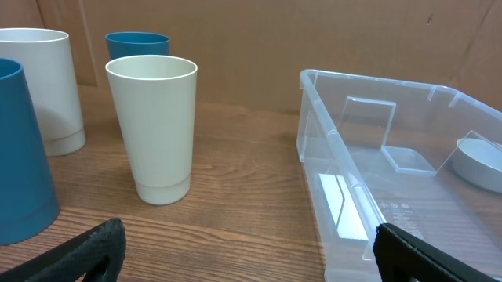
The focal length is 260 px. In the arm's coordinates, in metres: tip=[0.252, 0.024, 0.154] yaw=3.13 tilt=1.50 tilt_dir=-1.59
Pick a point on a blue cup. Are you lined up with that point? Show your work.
Blue cup: pixel (126, 46)
Going straight down, the gripper lands: below the image
Offset right in the image ≈ -0.173 m
Offset up in the image ≈ 0.297 m
Image right, in the arm's axes = (cos(yaw), sin(yaw)) = (cos(3.13), sin(3.13)) = (-1.000, 0.012)
Image up, in the arm's axes = (-sin(yaw), cos(yaw)) = (-0.012, -1.000)
Move = offset right × image right + offset up × image up = -0.173 × (-1.000, 0.012) + 0.297 × (-0.012, -1.000) = (0.169, -0.299) m
Target = tip + move = (0.252, 0.024) + (0.169, -0.299) = (0.421, -0.275) m
Distance to move = √(0.169² + (-0.299)²) = 0.343 m
Lined up (within 0.02 m)? 0.343 ≥ 0.02, so no
